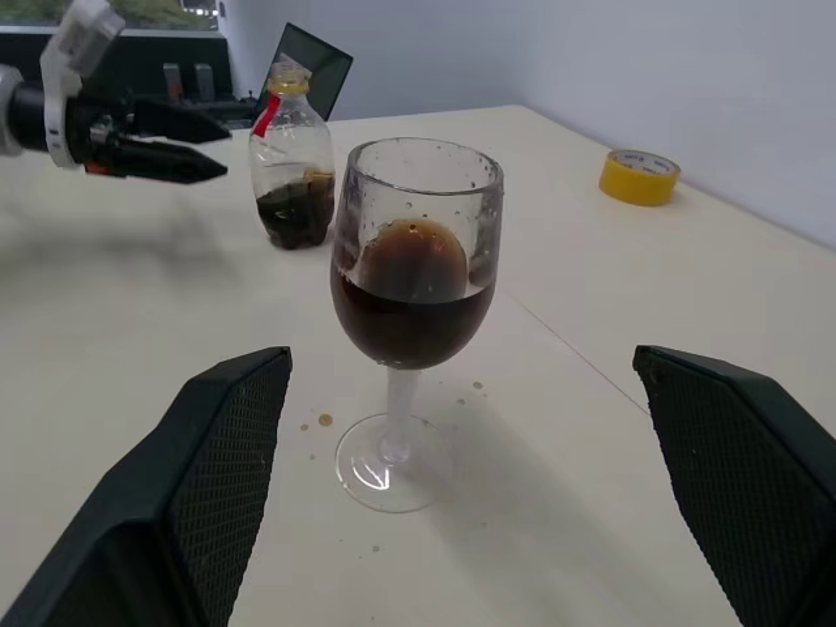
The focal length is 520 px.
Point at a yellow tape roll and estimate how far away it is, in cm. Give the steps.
Pixel: (636, 176)
Opposite edges: (603, 167), (673, 188)
Apparent size = sqrt((673 - 603)^2 + (188 - 167)^2) = 73 px
Real size ≈ 8.4 cm
Distance = focal length * real size / apparent size = 520 * 8.4 / 73 = 59.8 cm
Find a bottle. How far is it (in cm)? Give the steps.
Pixel: (291, 156)
Opposite edges: (282, 61), (299, 245)
Apparent size = sqrt((299 - 282)^2 + (245 - 61)^2) = 185 px
Real size ≈ 14.5 cm
Distance = focal length * real size / apparent size = 520 * 14.5 / 185 = 40.8 cm
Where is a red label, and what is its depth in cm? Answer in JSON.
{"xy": [274, 101], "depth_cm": 39.9}
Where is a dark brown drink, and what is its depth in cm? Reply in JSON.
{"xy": [408, 314], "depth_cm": 20.4}
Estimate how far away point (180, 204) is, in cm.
50.1
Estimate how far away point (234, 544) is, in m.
0.07
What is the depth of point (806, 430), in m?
0.07
